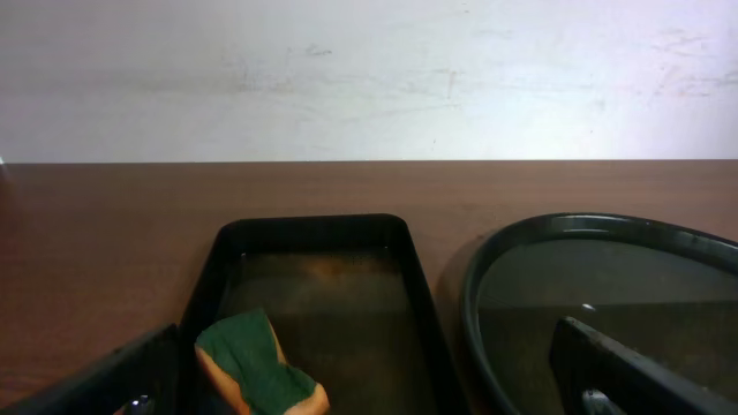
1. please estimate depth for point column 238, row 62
around 55.4cm
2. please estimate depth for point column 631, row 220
around 43.3cm
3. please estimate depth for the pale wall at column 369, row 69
around 56.7cm
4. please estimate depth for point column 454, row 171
around 60.9cm
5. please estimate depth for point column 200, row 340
around 26.1cm
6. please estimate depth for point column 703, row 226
around 47.1cm
